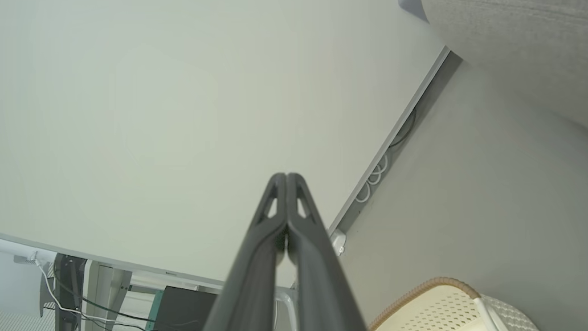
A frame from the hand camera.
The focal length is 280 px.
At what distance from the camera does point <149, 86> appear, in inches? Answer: 23.3
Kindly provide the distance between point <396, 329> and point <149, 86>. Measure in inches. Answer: 26.8
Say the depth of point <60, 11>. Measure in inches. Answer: 19.7
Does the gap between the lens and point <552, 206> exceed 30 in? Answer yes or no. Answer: No.
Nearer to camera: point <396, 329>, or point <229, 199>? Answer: point <396, 329>
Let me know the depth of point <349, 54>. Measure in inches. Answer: 24.5
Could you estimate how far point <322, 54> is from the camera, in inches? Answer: 24.1
